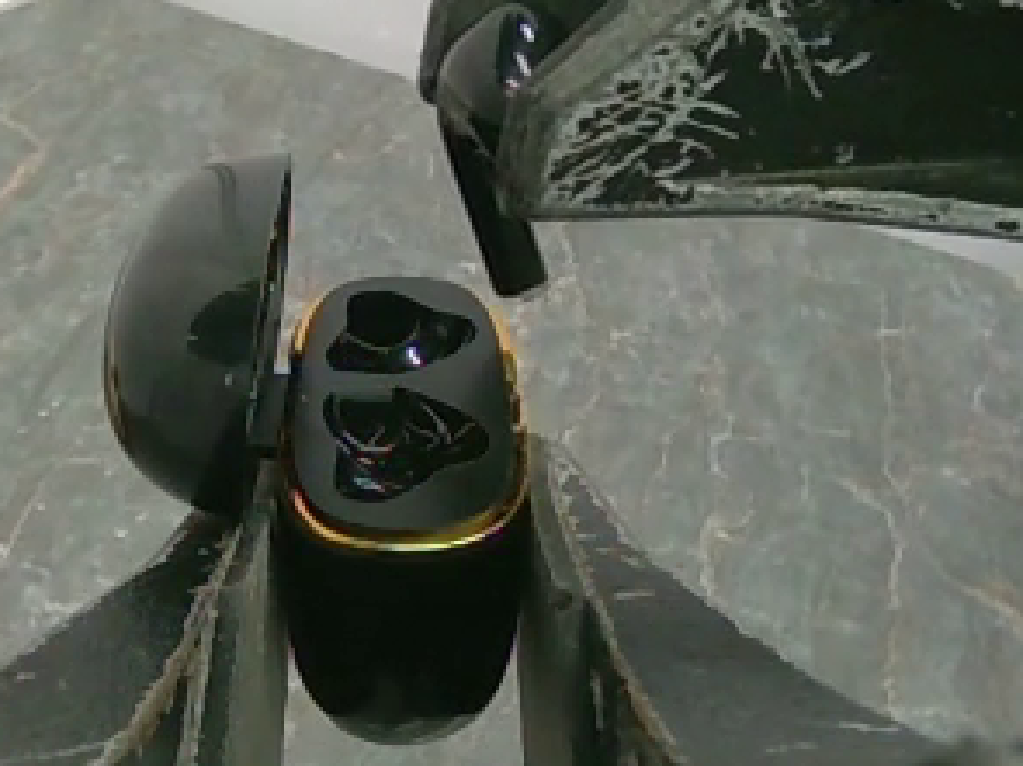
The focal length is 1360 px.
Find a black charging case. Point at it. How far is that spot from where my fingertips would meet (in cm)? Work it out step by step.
Where the fingertips would meet: pixel (410, 480), depth ≈ 14.9 cm
Black charging case: pixel (400, 632), depth ≈ 12.2 cm
Ahead = object depth - fingertip depth = 12.2 - 14.9 = -2.7 cm
Right of the fingertips ≈ -0.1 cm
Down from the fingertips ≈ 1.0 cm
Total distance = √(ahead² + right² + down²) = √((-2.7)² + (-0.1)² + 1.0²) = 2.9 cm
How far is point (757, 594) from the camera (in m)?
0.507
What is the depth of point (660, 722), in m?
0.077
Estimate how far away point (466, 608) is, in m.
0.122
